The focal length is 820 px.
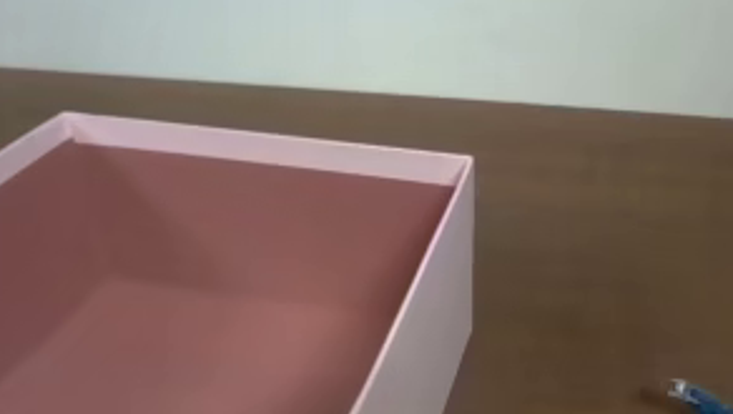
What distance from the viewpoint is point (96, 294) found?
0.43 meters

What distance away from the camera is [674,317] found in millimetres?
385

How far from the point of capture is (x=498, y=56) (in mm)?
607

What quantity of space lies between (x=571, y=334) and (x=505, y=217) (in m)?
0.11

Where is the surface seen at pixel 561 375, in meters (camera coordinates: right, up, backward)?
(0.088, -0.075, -0.357)

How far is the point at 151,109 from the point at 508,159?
0.889 feet

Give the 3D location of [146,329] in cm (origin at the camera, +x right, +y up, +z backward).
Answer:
(-9.9, -5.7, -40.5)

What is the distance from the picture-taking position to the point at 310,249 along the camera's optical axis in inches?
15.30

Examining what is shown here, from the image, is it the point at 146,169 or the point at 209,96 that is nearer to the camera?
the point at 146,169

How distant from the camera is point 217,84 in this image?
677 mm

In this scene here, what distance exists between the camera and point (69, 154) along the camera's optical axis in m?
0.40

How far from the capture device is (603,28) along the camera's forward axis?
1.883 ft

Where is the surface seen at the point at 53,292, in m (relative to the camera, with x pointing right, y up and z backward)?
(-0.141, -0.039, -0.409)

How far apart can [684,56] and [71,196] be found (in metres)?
0.41

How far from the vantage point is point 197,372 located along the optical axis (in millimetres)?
378

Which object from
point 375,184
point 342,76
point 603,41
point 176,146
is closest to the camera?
point 375,184

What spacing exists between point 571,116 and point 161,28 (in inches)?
12.80

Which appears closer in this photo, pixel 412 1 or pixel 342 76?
pixel 412 1

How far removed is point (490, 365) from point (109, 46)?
457mm

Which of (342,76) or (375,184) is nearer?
(375,184)

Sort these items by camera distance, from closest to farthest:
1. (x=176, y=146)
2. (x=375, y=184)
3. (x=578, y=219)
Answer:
(x=375, y=184), (x=176, y=146), (x=578, y=219)

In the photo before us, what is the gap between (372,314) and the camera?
0.40 metres

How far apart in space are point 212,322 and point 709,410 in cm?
23.2
